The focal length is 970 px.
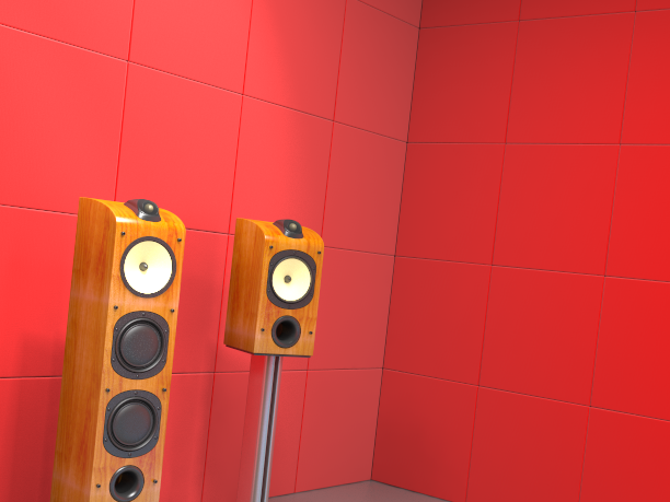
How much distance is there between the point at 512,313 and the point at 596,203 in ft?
1.80

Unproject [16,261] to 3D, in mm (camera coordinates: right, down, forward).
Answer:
(-922, 34, 2887)

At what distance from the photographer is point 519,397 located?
3.81m

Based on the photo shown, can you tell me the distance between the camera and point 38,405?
297 cm

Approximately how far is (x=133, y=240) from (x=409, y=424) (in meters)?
1.96

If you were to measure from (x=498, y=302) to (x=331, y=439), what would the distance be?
0.90m

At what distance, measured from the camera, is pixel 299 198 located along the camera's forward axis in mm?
3779

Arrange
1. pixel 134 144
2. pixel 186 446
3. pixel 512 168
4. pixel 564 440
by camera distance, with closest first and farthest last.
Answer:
1. pixel 134 144
2. pixel 186 446
3. pixel 564 440
4. pixel 512 168

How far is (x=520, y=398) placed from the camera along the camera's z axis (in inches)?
150

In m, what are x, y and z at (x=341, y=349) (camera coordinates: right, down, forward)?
(0.03, 0.41, 4.03)

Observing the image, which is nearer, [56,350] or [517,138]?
[56,350]

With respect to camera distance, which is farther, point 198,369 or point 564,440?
point 564,440

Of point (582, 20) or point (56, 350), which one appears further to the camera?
point (582, 20)

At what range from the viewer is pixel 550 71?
12.6ft

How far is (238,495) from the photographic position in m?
3.08

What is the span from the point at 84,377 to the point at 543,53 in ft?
7.45

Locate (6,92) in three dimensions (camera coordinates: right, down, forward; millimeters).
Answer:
(-925, -445, 2832)

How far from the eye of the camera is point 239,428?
3.62 meters

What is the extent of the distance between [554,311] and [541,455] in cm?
57

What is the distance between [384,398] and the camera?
4.25 metres

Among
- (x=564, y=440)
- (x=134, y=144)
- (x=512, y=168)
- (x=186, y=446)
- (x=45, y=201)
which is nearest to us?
(x=45, y=201)

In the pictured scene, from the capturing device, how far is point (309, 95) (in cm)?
378

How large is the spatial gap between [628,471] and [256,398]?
57.1 inches
